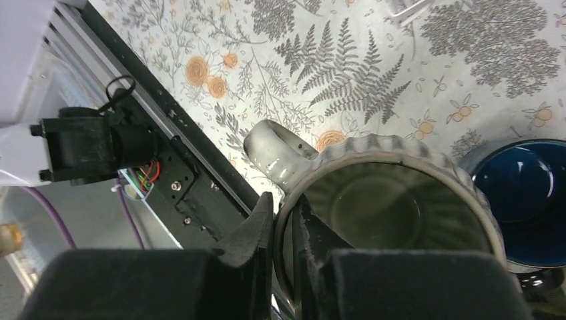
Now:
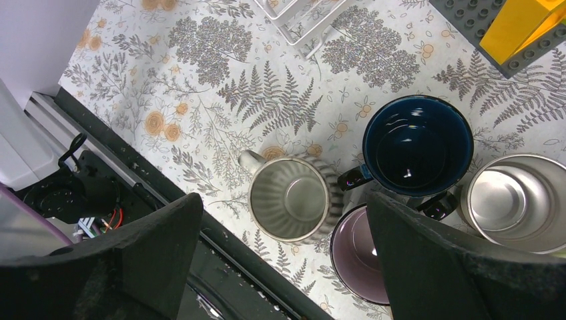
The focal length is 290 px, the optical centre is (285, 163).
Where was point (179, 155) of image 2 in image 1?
[224, 116]
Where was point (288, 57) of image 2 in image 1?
[375, 19]
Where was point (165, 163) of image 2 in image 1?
[207, 121]
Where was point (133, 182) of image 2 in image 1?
[170, 134]
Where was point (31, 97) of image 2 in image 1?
[56, 8]
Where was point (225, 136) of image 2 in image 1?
[279, 105]
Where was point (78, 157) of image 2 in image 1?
[112, 95]
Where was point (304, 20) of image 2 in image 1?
out of view
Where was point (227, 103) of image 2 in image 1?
[287, 65]
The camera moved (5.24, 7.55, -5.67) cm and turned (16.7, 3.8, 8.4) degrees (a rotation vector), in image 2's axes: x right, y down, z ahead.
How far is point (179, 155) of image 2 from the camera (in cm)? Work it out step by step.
Match in image 1: (224, 116)
Lens distortion: small
Without the rotation = (224, 116) rotated by (-16.7, -3.8, -8.4) degrees = (203, 212)
Shift in y = 212 − 155 = 57 px
Pixels from centre = 212 − 163 = 49 px
Depth = (focal length × move down − pixels from centre × move ahead) ÷ shift = (290 × 7.55 − 49 × (-5.67)) ÷ 57 = (2189.5 − (-277.83)) ÷ 57 = 2467.33 ÷ 57 = 43.3 cm
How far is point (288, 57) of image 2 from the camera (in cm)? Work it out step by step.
Match in image 1: (375, 19)
Lens distortion: small
Without the rotation = (375, 19) rotated by (-16.7, -3.8, -8.4) degrees = (333, 106)
Shift in y = 106 − 57 = 49 px
Pixels from centre = 106 − 163 = -57 px
Depth = (focal length × move down − pixels from centre × move ahead) ÷ shift = (290 × 7.55 − (-57) × (-5.67)) ÷ 49 = (2189.5 − 323.19) ÷ 49 = 1866.31 ÷ 49 = 38.1 cm
